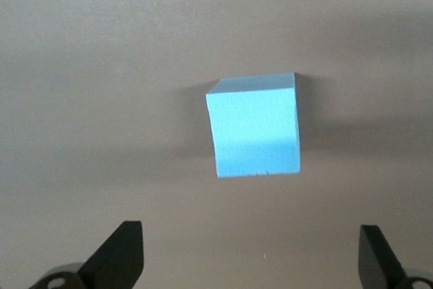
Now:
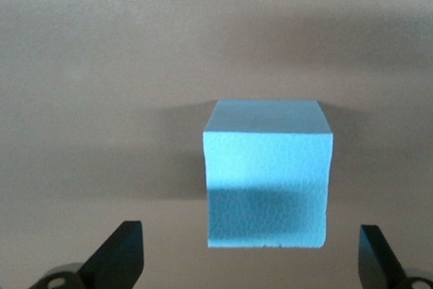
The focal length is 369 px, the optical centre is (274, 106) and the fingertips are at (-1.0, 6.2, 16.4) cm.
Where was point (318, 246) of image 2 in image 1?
[295, 172]
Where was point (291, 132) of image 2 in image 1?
[264, 89]
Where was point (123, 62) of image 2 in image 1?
[151, 57]
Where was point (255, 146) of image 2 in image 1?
[242, 102]
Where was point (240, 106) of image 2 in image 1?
[236, 80]
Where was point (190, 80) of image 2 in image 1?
[199, 65]
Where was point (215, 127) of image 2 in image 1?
[214, 91]
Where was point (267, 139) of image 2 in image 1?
[249, 95]
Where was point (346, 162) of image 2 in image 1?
[332, 123]
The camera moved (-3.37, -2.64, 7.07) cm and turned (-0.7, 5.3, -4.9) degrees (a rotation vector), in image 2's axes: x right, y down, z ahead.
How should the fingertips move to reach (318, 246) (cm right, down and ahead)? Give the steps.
Match in image 1: (295, 172)
Lens distortion: small
Corrected for the turn = (295, 172) rotated by (0.7, -5.3, 4.9) degrees = (255, 167)
Parallax in y = 167 − 246 = -79 px
Pixels from centre = 167 − 106 = 61 px
Depth = (focal length × move down − pixels from centre × move ahead) / parallax = (369 × (-2.64) − 61 × 7.07) / (-79) = (-974.16 − 431.27) / (-79) = -1405.43 / (-79) = 17.8 cm
Right of the camera = (x − centre x) × depth / focal length = (318 − 274) × 17.8 / 369 = 2.1 cm
Down from the camera = (y − centre y) × depth / focal length = (246 − 106) × 17.8 / 369 = 6.8 cm
Offset = (right, down, depth) − fingertips = (2.1, 6.8, 17.8) − (-1.0, 6.2, 16.4) = (3.1, 0.6, 1.4) cm
Between the fingers? maybe
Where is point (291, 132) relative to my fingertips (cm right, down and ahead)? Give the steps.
Match in image 1: (264, 89)
Lens distortion: small
Corrected for the turn = (264, 89) rotated by (0.7, -5.3, 4.9) degrees = (231, 82)
Parallax in x = 231 − 291 = -60 px
Pixels from centre = 231 − 274 = -43 px
Depth = (focal length × move right − pixels from centre × move ahead) / parallax = (369 × (-3.37) − (-43) × 7.07) / (-60) = (-1243.53 − (-304.01)) / (-60) = -939.52 / (-60) = 15.7 cm
Right of the camera = (x − centre x) × depth / focal length = (291 − 274) × 15.7 / 369 = 0.7 cm
Down from the camera = (y − centre y) × depth / focal length = (132 − 106) × 15.7 / 369 = 1.1 cm
Offset = (right, down, depth) − fingertips = (0.7, 1.1, 15.7) − (-1.0, 6.2, 16.4) = (1.7, -5.1, -0.7) cm
Between the fingers? no
